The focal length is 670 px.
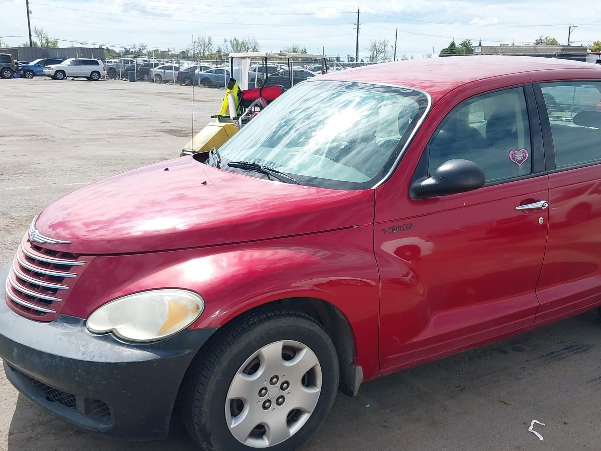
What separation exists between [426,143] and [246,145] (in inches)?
48.2

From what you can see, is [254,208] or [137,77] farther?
[137,77]

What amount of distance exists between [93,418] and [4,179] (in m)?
8.53

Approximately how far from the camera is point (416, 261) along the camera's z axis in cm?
346

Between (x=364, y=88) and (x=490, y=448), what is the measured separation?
2.16 metres

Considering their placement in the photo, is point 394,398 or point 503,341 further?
point 503,341

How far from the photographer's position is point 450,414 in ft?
12.2

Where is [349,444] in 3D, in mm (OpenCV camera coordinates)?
(250, 1130, 3431)

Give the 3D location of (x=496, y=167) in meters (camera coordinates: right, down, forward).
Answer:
(1.12, -0.33, 3.81)

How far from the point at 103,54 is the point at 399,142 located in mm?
78706

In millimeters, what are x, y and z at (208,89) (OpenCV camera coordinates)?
(-6127, -9079, 45958)

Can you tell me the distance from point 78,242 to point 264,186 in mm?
955

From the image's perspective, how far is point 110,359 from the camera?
9.21 feet

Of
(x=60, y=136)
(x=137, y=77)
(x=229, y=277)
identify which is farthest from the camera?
(x=137, y=77)

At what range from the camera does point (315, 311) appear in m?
3.40

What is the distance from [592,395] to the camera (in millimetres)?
3931

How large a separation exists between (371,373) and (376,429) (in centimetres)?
33

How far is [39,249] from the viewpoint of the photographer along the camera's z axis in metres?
3.33

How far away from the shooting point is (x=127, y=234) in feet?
10.2

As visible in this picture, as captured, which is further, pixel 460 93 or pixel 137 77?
pixel 137 77

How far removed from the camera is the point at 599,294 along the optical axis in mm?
4440

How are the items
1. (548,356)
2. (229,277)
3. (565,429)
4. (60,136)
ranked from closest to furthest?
(229,277) → (565,429) → (548,356) → (60,136)

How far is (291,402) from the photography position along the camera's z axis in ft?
10.4
